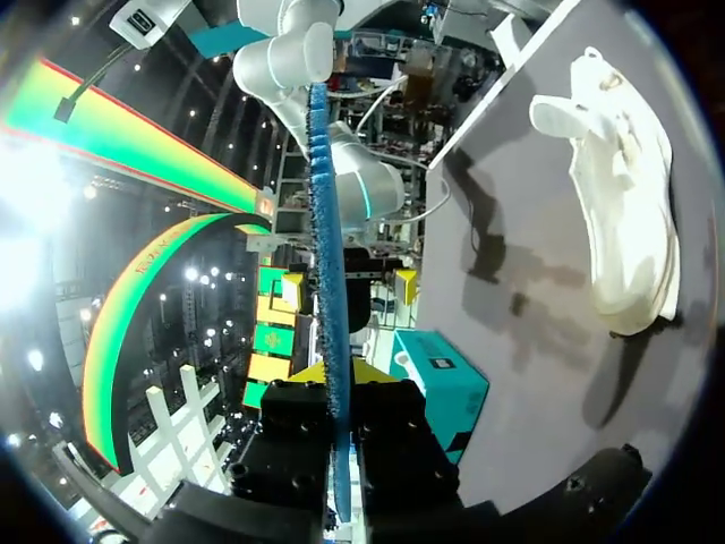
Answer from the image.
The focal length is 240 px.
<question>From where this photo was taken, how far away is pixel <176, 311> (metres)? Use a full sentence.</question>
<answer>Along the camera's viewing axis, pixel <176, 311> is 4.12 m out.</answer>
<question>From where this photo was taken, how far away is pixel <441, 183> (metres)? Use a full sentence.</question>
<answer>Along the camera's viewing axis, pixel <441, 183> is 0.79 m out.</answer>
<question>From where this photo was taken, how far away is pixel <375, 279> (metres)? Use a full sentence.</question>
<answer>Along the camera's viewing axis, pixel <375, 279> is 0.29 m out.</answer>
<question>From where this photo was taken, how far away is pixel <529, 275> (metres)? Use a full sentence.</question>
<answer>Along the camera's viewing axis, pixel <529, 275> is 0.31 m out.</answer>
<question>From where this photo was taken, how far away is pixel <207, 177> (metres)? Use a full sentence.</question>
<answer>Along the camera's viewing axis, pixel <207, 177> is 3.95 m out.</answer>
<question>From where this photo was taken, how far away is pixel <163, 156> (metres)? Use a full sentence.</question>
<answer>Along the camera's viewing axis, pixel <163, 156> is 2.80 m out.</answer>
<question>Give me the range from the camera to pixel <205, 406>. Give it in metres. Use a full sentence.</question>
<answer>In camera coordinates, pixel <205, 406> has a depth of 4.62 m.</answer>
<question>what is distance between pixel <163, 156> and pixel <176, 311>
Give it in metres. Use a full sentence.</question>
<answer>The distance from pixel <163, 156> to pixel <176, 311> is 3.19 m.</answer>
